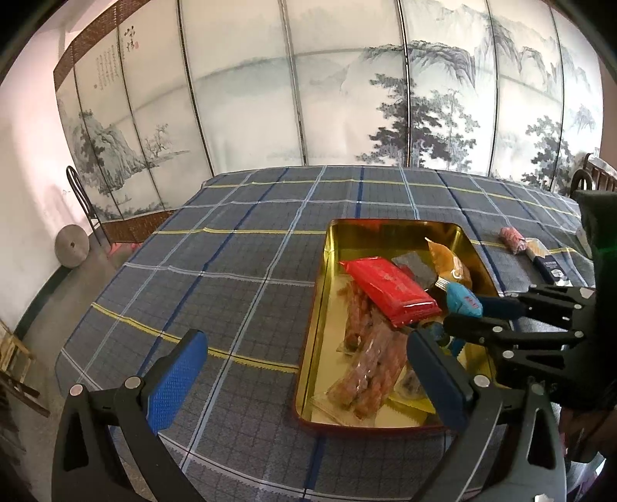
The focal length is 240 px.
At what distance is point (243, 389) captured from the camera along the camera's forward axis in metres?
0.19

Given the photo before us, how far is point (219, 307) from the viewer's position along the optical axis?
26.8 cm

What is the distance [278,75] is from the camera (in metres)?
0.81

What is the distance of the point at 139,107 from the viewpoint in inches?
34.91

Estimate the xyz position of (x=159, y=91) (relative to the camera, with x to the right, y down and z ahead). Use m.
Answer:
(-0.791, -0.910, 0.830)

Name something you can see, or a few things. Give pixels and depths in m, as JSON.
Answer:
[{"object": "painted folding screen", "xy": [346, 97], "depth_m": 0.830}, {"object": "blue-grey plaid cloth", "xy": [239, 278], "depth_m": 0.306}]

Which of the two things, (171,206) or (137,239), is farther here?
(137,239)

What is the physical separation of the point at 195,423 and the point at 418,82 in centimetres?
118.5

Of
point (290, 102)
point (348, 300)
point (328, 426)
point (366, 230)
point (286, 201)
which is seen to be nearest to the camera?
point (328, 426)

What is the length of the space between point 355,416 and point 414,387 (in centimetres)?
5.3

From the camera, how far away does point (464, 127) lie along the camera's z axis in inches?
30.93

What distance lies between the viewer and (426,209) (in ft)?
1.28

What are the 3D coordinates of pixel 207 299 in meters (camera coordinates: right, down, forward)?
(-0.127, 0.046, 0.282)

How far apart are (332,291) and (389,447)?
0.579 feet

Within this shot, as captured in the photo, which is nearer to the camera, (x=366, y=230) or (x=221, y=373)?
(x=221, y=373)

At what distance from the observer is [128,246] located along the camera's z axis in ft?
5.71

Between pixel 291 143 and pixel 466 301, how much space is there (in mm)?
1088

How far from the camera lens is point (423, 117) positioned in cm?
79.9
